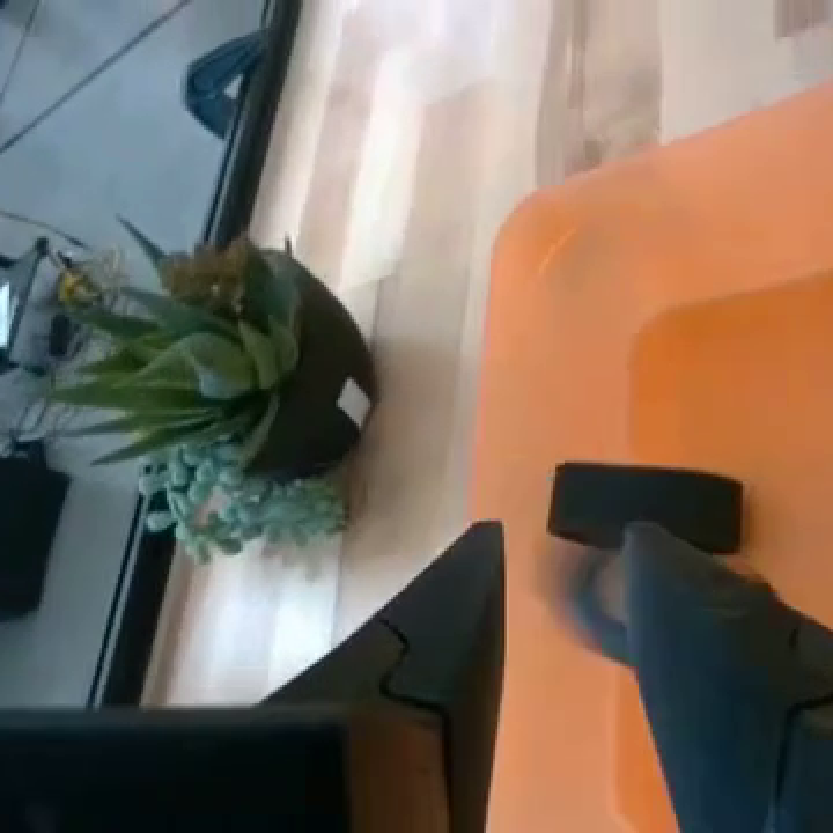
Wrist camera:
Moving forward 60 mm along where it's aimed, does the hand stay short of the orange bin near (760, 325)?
Yes.
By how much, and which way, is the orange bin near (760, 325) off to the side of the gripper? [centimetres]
About 7.1 cm right.
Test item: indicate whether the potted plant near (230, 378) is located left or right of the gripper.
Pretty sure it's left.
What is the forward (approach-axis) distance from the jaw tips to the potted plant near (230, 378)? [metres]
Around 0.141 m forward.
